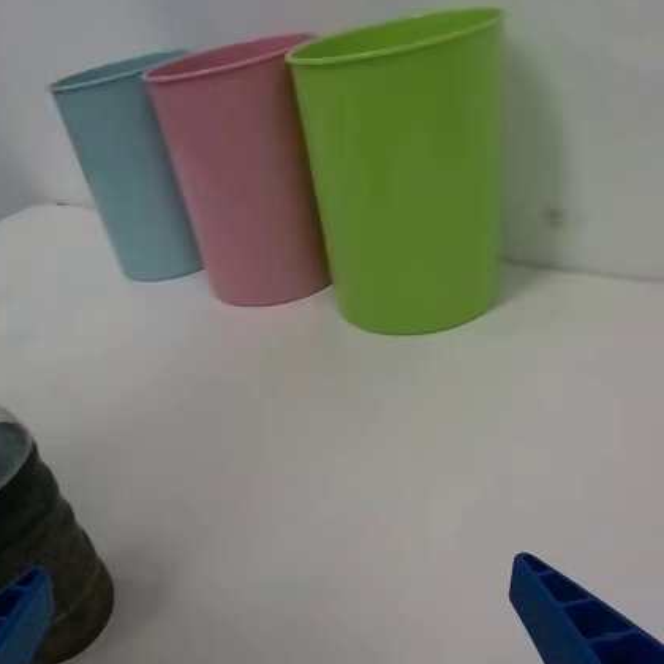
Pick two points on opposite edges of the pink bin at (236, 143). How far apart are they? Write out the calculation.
Physical size ≈ 26.8 cm
Edges: (225, 46), (276, 302)
Apparent size = √((276 - 225)² + (302 - 46)²) = 261 px
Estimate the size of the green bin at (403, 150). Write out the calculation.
Physical size ≈ 26.4 cm
Edges: (392, 22), (453, 324)
Apparent size = √((453 - 392)² + (324 - 22)²) = 308 px
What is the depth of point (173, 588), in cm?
36.3
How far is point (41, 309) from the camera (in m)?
0.748
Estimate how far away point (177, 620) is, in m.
0.344
